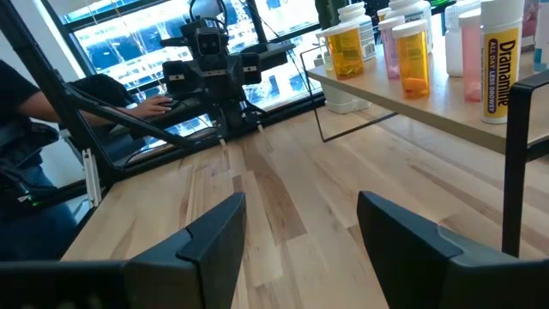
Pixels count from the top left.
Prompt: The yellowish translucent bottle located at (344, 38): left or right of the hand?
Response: right

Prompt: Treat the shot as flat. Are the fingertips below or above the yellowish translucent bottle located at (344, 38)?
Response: below

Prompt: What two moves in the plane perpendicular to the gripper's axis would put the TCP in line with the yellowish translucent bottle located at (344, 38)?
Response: right 6.9 centimetres and up 7.1 centimetres

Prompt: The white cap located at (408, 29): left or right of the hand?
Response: right

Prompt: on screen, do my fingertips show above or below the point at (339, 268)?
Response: above

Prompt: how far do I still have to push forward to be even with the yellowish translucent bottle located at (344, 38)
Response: 28.1 centimetres

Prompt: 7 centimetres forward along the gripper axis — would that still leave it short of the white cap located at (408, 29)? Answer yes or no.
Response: yes

